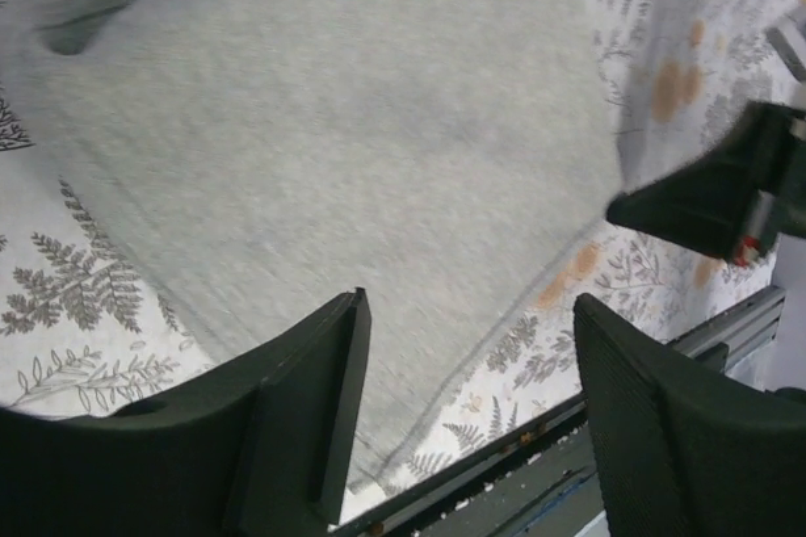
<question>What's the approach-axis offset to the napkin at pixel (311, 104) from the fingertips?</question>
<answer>roughly 10.2 cm</answer>
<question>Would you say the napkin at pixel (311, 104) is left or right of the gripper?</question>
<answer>left</answer>
